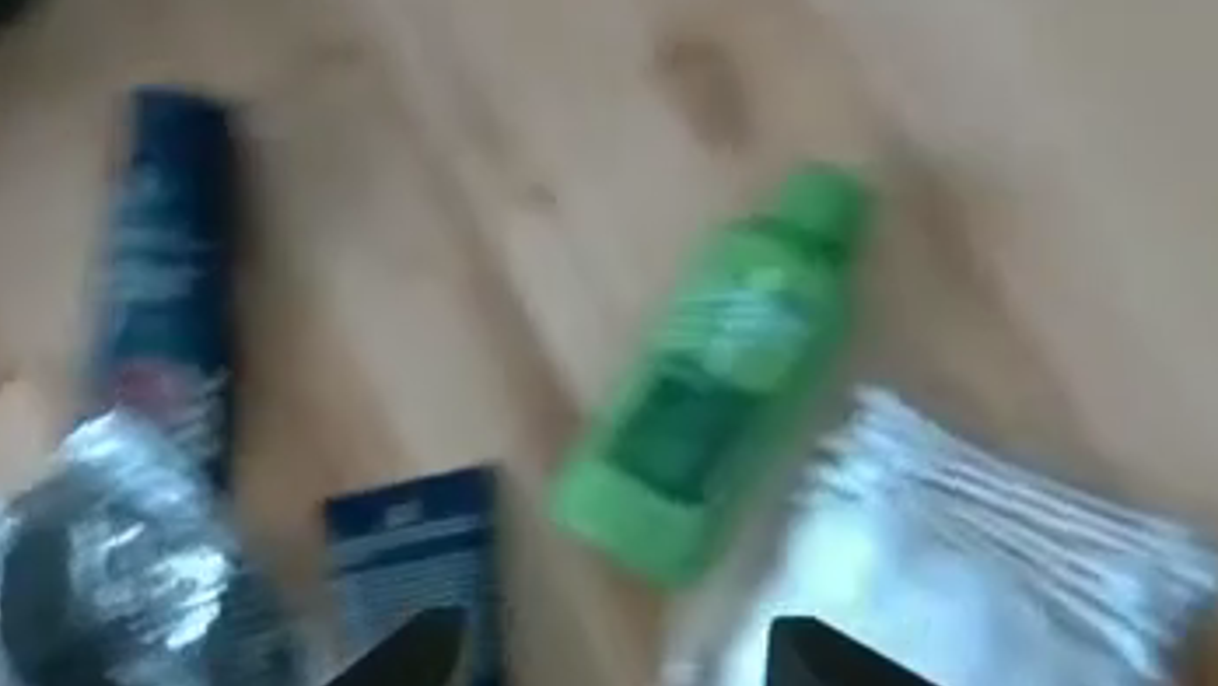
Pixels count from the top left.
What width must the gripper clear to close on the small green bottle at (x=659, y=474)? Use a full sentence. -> A grasp on the small green bottle at (x=659, y=474) requires a jaw opening of about 1.4 in.
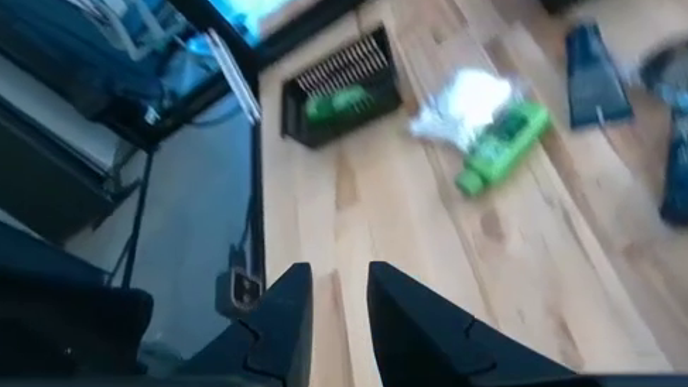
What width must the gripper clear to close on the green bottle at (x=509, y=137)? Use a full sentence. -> A grasp on the green bottle at (x=509, y=137) requires a jaw opening of about 1.6 in.
